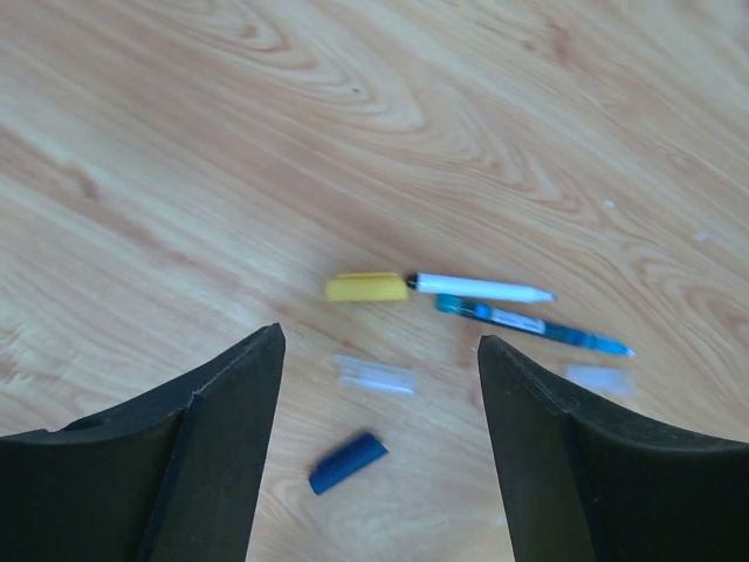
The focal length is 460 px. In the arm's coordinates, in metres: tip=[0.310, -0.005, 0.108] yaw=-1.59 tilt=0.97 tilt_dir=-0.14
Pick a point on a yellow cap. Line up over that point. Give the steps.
Yellow cap: pixel (368, 288)
Spot straight below the gripper: (350, 335)
Offset right in the picture ≈ 0.008 m
Offset up in the picture ≈ 0.024 m
Picture right, in the arm's axes = (cos(yaw), sin(yaw)) = (cos(-1.59), sin(-1.59)) = (-0.019, -1.000)
Picture up, in the arm's axes = (-sin(yaw), cos(yaw)) = (1.000, -0.019)
Move = offset right · picture right + offset up · picture up = 0.008 · (-0.019, -1.000) + 0.024 · (1.000, -0.019) = (0.024, -0.008) m
Goal = tip + move = (0.310, -0.005) + (0.024, -0.008) = (0.334, -0.013) m
Length of the move = √(0.024² + (-0.008)²) = 0.025 m
Lined up already (within 0.02 m)? 0.025 ≥ 0.02, so no
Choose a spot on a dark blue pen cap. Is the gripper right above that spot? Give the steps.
Dark blue pen cap: pixel (348, 463)
Spot straight below the gripper: (350, 335)
Offset right in the picture ≈ 0.001 m
Offset up in the picture ≈ -0.064 m
Picture right, in the arm's axes = (cos(yaw), sin(yaw)) = (cos(-1.59), sin(-1.59)) = (-0.019, -1.000)
Picture up, in the arm's axes = (-sin(yaw), cos(yaw)) = (1.000, -0.019)
Move = offset right · picture right + offset up · picture up = 0.001 · (-0.019, -1.000) + (-0.064) · (1.000, -0.019) = (-0.064, 0.000) m
Goal = tip + move = (0.310, -0.005) + (-0.064, 0.000) = (0.246, -0.005) m
Length of the move = √((-0.064)² + 0.000²) = 0.064 m
Lined up (within 0.02 m)? 0.064 ≥ 0.02, so no
